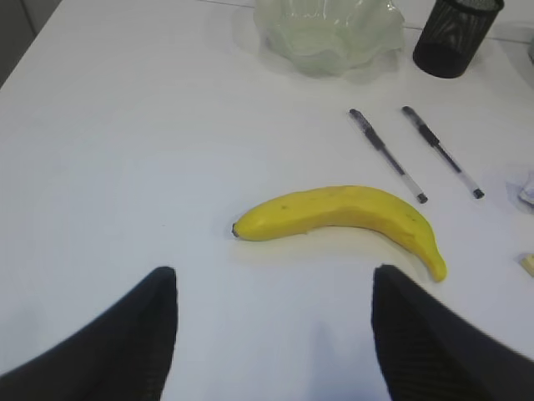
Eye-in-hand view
After a 90-degree counterclockwise rotation of the image, is the banana positioned above or below the yellow eraser?
Answer: below
If the aim is to nudge the banana so it ends up nearer the yellow eraser, should the gripper contact the banana on its left or right side from the camera's perspective?
Answer: left
